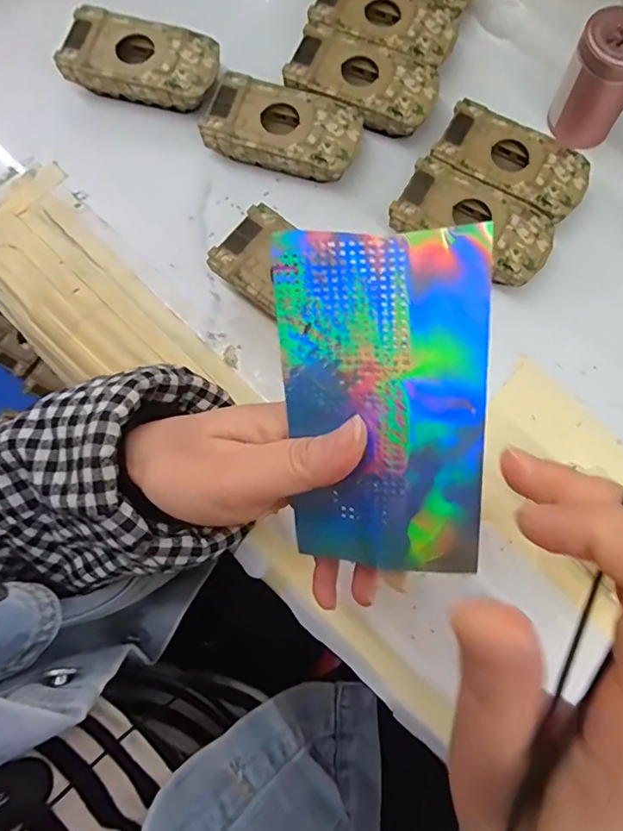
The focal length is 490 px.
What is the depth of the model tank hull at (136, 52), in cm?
33.1
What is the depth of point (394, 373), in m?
0.177
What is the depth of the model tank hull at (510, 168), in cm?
32.1
